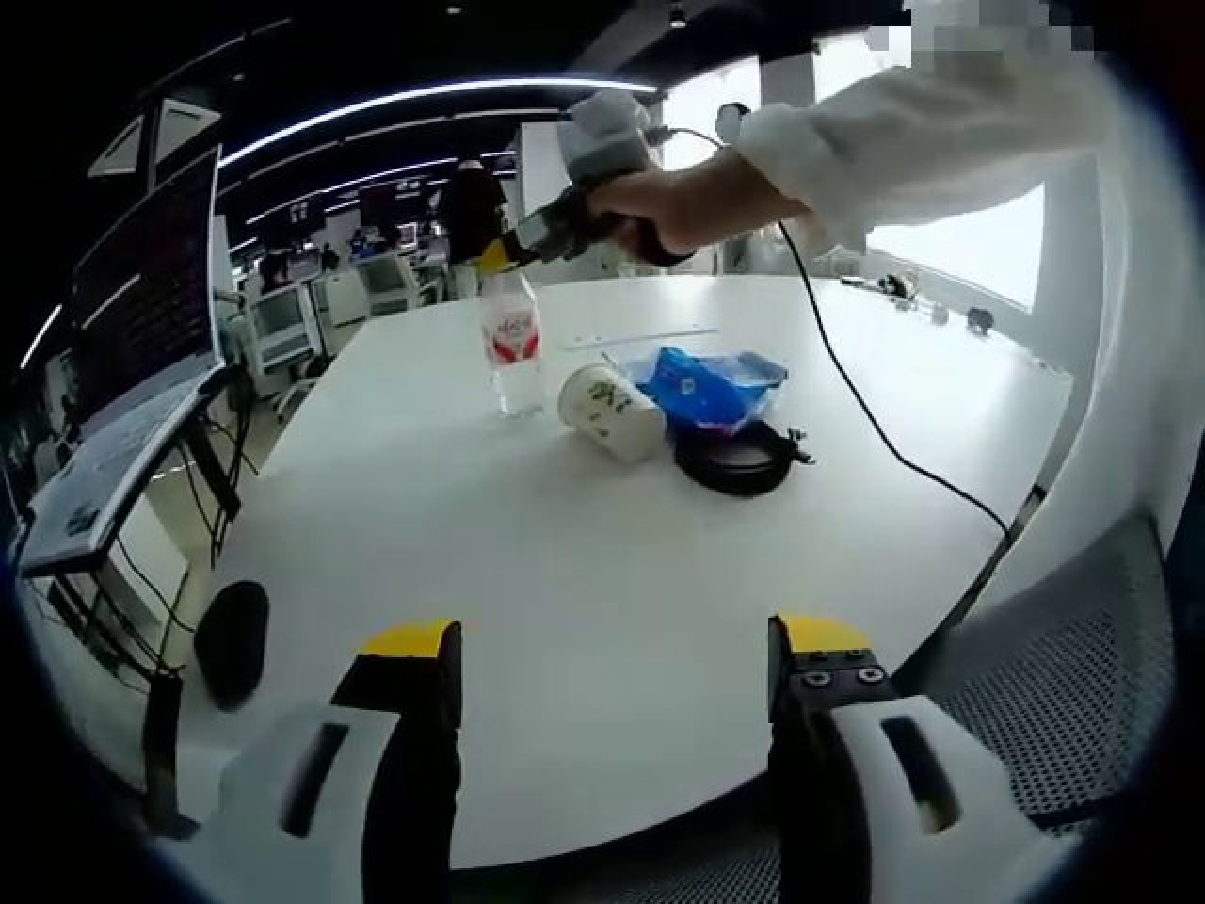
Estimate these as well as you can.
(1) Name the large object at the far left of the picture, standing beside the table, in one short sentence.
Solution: It is a computer monitor with a dark screen.
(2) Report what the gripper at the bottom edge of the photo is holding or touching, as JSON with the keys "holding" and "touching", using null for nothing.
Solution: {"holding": null, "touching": null}
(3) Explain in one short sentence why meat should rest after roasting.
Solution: Resting lets the juices redistribute, so the meat stays moist when it is carved.
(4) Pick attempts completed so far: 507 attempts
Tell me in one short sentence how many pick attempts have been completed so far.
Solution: 507 pick attempts have been completed so far.
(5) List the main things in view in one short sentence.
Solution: In view are a white table, a clear bottle, a paper cup, a blue packet, a coiled black cable, a monitor, office chairs and a person's arm with a hand-held gripper.
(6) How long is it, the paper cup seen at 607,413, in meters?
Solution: About 0.105m.
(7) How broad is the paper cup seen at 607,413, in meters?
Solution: About 0.058m.
